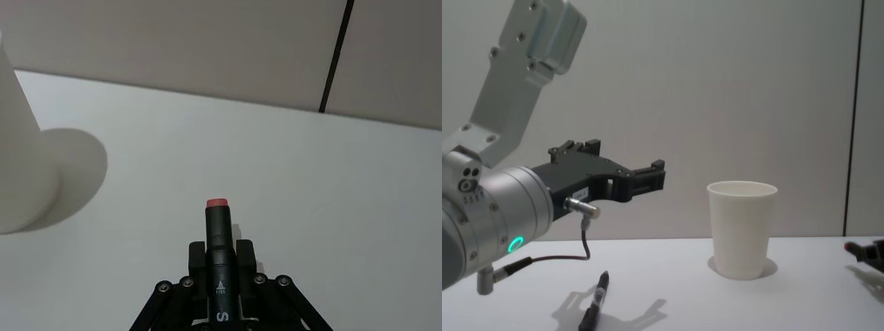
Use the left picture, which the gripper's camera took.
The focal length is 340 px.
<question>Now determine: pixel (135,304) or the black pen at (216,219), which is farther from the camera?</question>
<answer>That would be pixel (135,304).</answer>
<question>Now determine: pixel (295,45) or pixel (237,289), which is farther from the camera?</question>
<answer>That would be pixel (295,45).</answer>
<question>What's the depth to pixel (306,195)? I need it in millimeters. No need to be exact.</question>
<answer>It's about 227 mm away.</answer>
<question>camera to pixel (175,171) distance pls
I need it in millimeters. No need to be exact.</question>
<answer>241 mm from the camera.</answer>
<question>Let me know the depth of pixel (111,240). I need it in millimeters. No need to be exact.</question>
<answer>Roughly 217 mm from the viewpoint.</answer>
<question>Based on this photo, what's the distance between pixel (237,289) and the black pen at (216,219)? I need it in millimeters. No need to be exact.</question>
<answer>I'd say 32 mm.</answer>
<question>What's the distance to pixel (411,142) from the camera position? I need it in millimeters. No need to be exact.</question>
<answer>It's roughly 243 mm from the lens.</answer>
